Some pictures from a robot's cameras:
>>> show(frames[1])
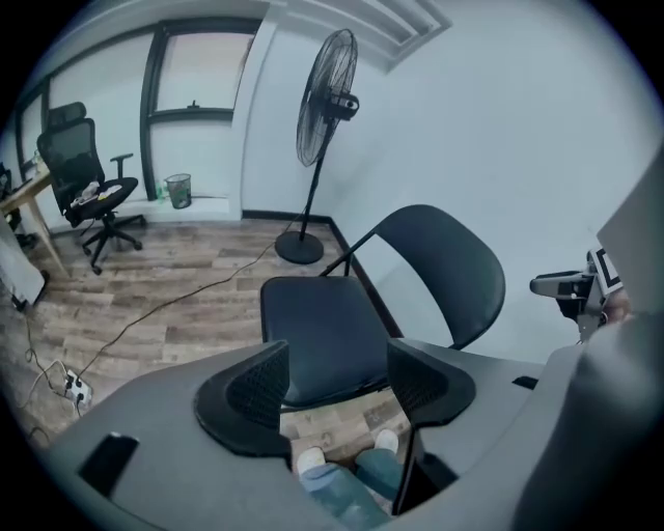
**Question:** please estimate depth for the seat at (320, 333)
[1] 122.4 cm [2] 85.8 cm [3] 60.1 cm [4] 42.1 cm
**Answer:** [4]

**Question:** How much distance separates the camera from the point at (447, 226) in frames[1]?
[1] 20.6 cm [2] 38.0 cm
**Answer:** [2]

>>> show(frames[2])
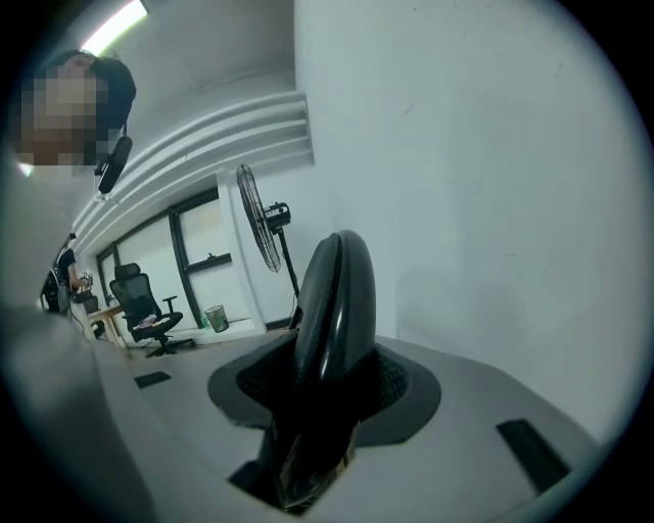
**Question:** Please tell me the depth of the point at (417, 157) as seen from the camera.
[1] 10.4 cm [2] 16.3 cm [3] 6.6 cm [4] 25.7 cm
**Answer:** [4]

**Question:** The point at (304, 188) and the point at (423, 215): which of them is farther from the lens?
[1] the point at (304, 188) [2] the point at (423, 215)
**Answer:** [1]

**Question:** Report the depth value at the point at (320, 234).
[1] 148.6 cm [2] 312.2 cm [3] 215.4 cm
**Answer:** [1]

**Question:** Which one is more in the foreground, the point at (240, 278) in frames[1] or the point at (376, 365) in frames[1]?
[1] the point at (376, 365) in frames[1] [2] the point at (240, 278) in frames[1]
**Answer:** [1]

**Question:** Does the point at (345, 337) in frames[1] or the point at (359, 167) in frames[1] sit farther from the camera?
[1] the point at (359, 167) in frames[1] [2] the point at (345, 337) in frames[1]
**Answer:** [1]

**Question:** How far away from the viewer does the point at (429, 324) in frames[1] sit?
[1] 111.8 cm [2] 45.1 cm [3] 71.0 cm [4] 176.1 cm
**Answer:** [3]

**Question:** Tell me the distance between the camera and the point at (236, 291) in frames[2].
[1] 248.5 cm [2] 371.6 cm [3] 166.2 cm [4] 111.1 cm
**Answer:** [3]

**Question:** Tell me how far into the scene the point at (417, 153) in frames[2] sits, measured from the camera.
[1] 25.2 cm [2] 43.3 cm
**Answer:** [1]

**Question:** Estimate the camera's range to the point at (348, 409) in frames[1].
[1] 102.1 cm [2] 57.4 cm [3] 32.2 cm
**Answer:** [2]

